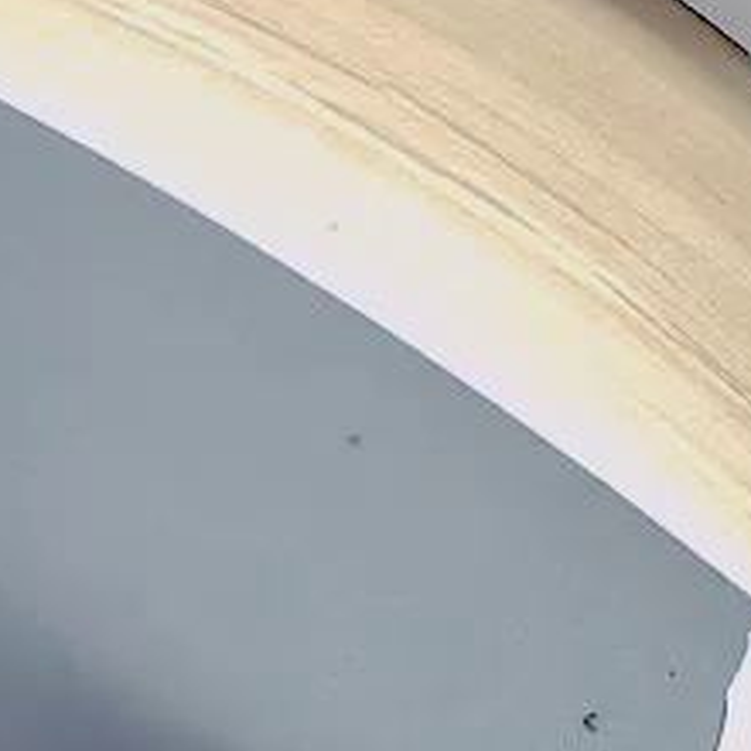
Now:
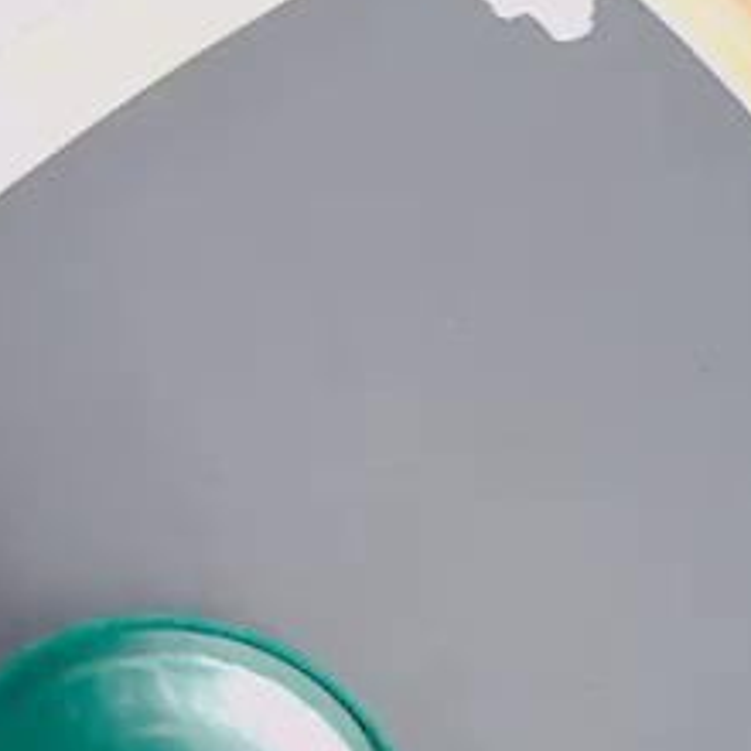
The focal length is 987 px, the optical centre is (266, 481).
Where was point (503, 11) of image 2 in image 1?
out of view
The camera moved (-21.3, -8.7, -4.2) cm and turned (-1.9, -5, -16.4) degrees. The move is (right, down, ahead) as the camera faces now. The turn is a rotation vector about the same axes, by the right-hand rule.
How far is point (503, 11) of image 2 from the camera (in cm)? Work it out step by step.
Same point in image 1: out of view, so can't triangulate
Estimated depth ≈ 18.2 cm
